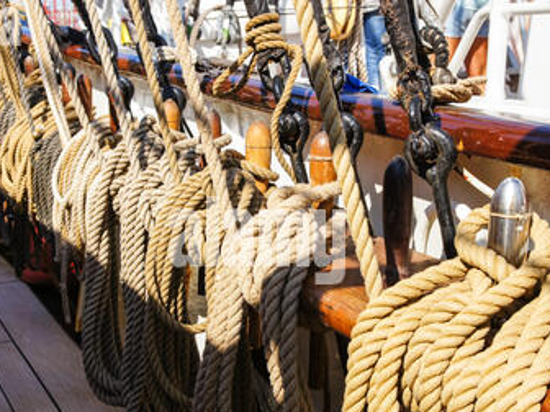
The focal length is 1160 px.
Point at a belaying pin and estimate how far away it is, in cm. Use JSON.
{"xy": [509, 221], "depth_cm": 186.7}
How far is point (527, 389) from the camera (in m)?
1.764
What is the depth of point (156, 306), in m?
2.606
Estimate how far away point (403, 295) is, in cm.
194.7
